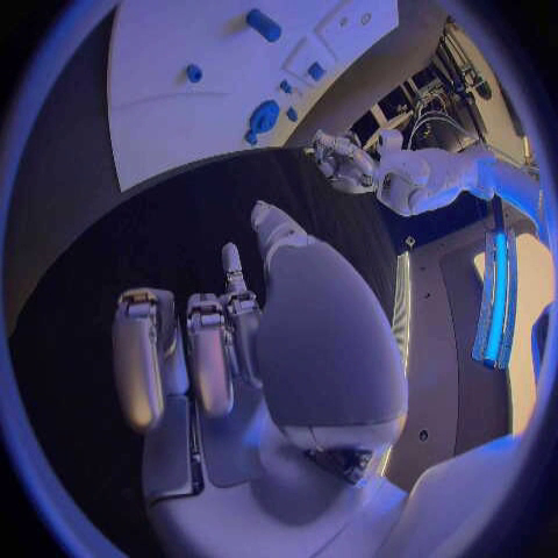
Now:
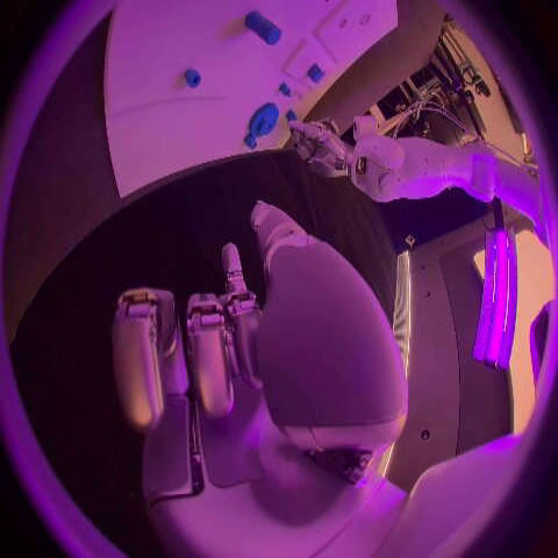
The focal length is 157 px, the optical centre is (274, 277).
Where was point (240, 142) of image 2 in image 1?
[240, 139]
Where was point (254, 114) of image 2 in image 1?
[254, 111]
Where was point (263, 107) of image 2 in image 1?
[263, 104]
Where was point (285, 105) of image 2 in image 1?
[285, 102]
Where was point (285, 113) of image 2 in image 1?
[285, 110]
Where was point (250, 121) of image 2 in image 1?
[251, 118]
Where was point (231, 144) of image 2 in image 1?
[232, 141]
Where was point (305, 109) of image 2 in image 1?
[305, 108]
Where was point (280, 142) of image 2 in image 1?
[281, 140]
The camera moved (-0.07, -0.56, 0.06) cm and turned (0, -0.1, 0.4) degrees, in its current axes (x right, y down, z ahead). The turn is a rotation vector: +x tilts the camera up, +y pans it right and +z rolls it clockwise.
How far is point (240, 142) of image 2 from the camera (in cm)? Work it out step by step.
Match in image 1: (240, 139)
Lens distortion: too large to triangulate
Depth by eye ≈ 25.0 cm
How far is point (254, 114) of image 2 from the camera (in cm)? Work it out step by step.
Match in image 1: (254, 111)
Lens distortion: too large to triangulate
Depth by eye ≈ 20.6 cm
